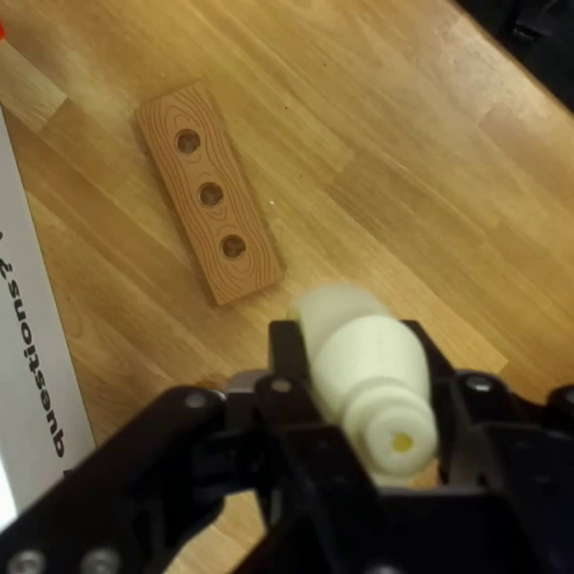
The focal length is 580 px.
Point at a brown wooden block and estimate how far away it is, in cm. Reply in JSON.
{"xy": [180, 122], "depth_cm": 31.0}
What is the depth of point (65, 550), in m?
0.082
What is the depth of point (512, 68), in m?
0.312
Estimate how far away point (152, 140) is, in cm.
31.1
